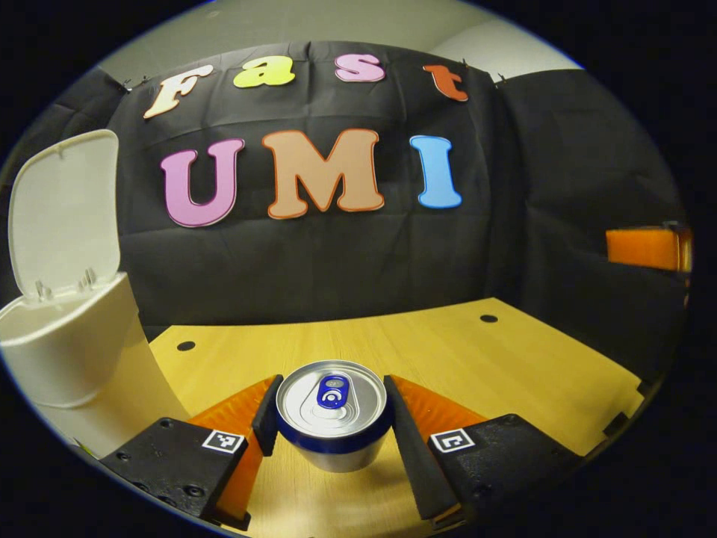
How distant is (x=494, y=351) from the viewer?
16.50 inches

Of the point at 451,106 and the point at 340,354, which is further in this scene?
the point at 451,106

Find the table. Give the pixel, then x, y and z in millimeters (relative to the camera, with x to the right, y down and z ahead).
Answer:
[455,359], at (200, 203, 417)

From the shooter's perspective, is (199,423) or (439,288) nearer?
(199,423)

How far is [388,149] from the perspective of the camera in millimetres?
630

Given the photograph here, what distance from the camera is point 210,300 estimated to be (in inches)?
25.58

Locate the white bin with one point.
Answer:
[75,351]

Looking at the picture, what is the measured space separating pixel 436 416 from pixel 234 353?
51.1cm

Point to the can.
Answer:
[333,412]

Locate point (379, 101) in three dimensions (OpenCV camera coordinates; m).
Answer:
(0.086, -0.608, 0.581)

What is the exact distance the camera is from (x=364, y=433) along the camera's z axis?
94mm

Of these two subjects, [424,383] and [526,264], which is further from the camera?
[526,264]

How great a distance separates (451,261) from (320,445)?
0.767 m

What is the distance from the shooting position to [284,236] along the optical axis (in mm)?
649

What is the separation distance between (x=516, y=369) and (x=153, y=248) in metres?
1.039

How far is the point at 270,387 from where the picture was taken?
11.8cm

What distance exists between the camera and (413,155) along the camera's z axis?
647 millimetres

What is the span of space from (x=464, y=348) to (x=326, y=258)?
466 millimetres

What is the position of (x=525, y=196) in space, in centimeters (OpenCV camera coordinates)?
(62.1, -30.0, 67.3)

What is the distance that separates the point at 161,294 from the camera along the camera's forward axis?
1.962 feet
